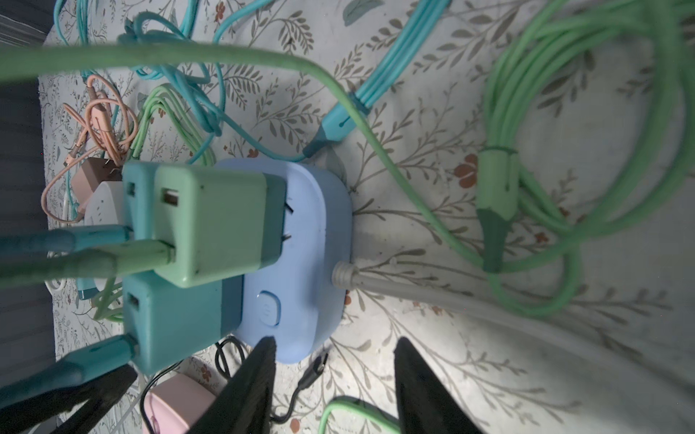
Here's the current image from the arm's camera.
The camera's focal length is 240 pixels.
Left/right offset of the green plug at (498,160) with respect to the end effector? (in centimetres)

5.7 centimetres to the right

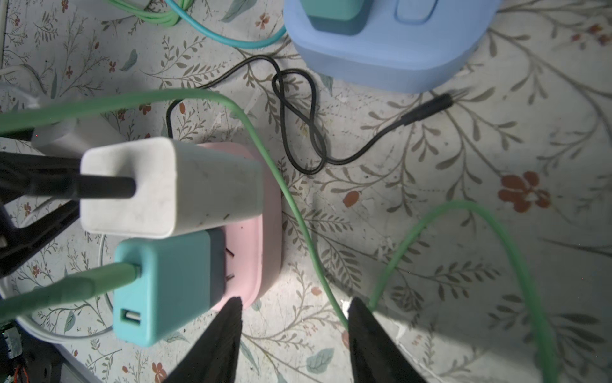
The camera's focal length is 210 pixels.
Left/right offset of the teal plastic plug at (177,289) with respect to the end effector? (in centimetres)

5.2 centimetres to the left

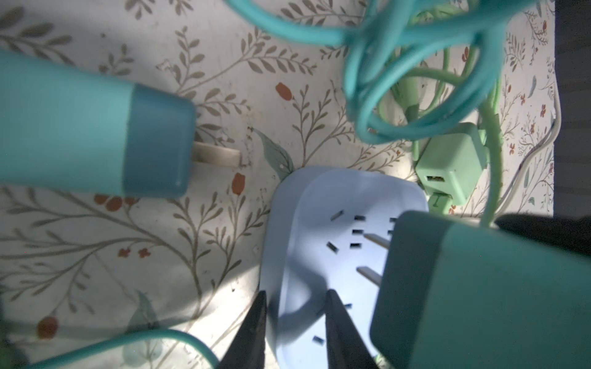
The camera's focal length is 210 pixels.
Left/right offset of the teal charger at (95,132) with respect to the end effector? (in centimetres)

4.4 centimetres to the left

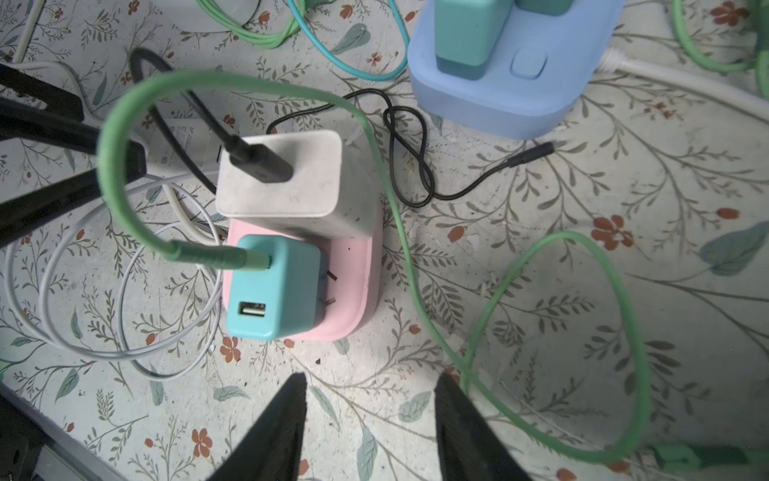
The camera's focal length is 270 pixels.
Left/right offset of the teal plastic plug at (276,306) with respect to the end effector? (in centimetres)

3.7 centimetres to the left

